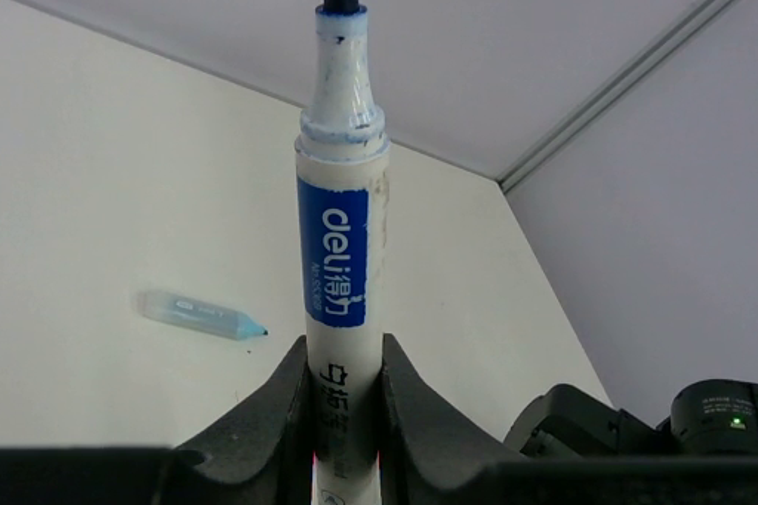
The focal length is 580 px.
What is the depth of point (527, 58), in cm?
82.4
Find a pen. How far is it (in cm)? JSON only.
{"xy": [344, 139], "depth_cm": 8.7}
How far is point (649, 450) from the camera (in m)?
0.36
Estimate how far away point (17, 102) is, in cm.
47.1
